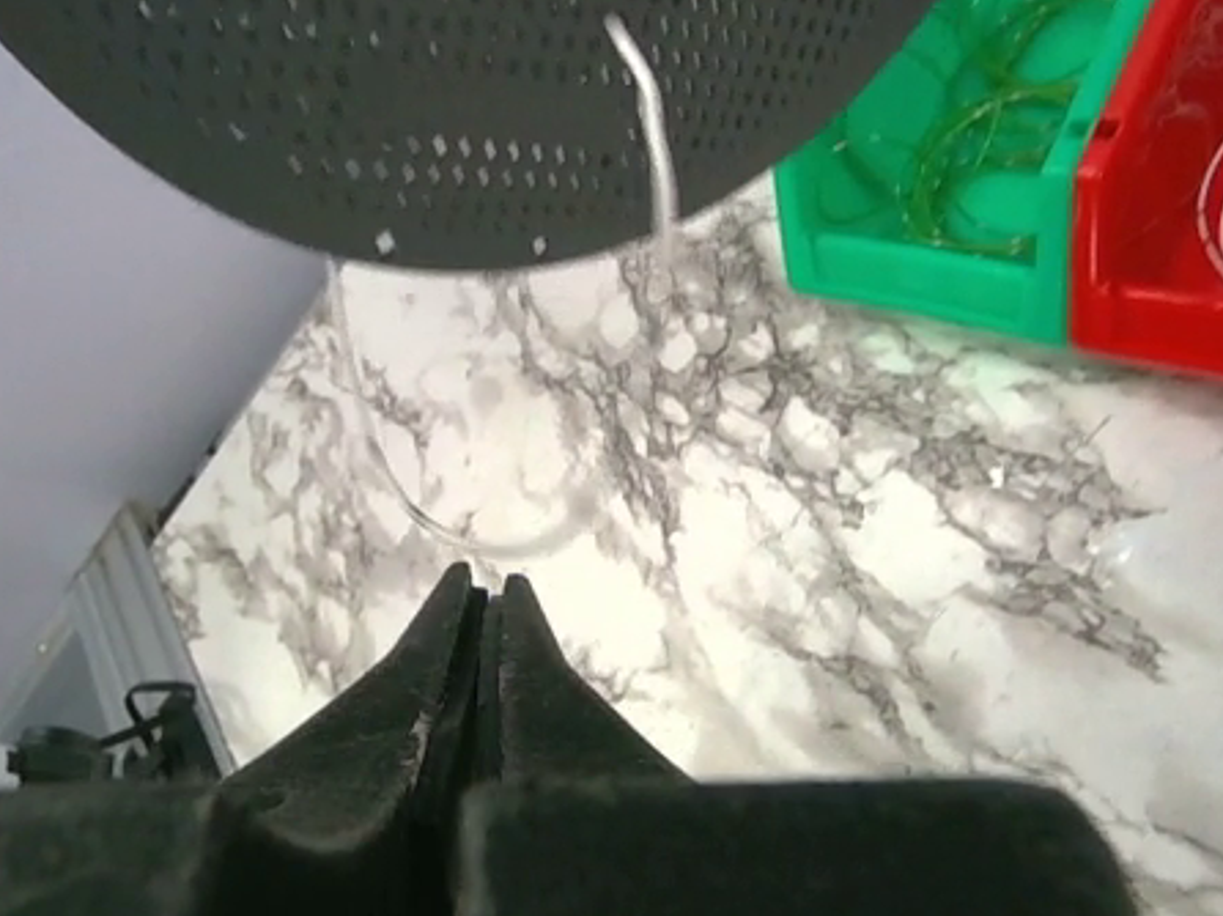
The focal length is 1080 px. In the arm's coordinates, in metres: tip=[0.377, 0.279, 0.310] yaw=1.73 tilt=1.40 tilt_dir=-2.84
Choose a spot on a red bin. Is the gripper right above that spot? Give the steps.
Red bin: pixel (1188, 324)
Going straight down, the gripper lands at: (1072, 830)
Error right in the image: about 0.081 m
Error up in the image: about 0.142 m
Image right, in the arm's axes = (cos(yaw), sin(yaw)) = (cos(1.73), sin(1.73)) = (-0.159, 0.987)
Image up, in the arm's axes = (-sin(yaw), cos(yaw)) = (-0.987, -0.159)
Move = error right * image right + error up * image up = 0.081 * (-0.159, 0.987) + 0.142 * (-0.987, -0.159) = (-0.153, 0.057) m
Goal = tip + move = (0.377, 0.279) + (-0.153, 0.057) = (0.224, 0.336) m
Distance to move = sqrt((-0.153)^2 + 0.057^2) = 0.163 m
Lined up (within 0.02 m)? 0.163 >= 0.02, so no
